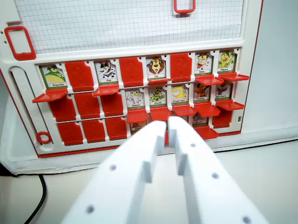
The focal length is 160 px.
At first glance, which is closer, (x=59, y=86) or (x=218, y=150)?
(x=59, y=86)

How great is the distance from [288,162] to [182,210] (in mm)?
191

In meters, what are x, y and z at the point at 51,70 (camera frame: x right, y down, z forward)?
(-0.118, -0.042, 0.195)

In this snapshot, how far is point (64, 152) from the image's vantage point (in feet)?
0.79

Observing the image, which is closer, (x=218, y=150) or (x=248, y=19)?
(x=248, y=19)

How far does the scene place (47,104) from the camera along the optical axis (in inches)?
8.17

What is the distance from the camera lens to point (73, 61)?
19.1 cm

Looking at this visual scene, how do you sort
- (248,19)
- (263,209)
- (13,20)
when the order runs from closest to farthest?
(13,20) < (248,19) < (263,209)

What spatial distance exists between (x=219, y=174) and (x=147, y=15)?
17.7 centimetres

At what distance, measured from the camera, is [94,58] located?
0.19m

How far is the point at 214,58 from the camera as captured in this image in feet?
0.69

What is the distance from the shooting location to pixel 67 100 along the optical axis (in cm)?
20.9

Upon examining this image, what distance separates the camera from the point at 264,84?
254 millimetres

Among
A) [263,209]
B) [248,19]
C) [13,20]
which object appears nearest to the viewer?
[13,20]

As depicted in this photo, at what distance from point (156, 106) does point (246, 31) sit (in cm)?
14.5

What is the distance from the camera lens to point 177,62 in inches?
8.01

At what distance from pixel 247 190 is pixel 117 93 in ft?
0.78

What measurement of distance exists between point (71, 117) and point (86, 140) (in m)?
0.04

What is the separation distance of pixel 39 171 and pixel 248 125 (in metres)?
0.34

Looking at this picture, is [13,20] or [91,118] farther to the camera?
[91,118]

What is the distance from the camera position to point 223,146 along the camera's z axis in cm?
26.3

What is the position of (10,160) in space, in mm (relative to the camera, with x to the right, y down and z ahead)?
(-208, 82, 239)

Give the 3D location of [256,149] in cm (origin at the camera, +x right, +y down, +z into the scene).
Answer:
(18.0, 7.3, 27.3)
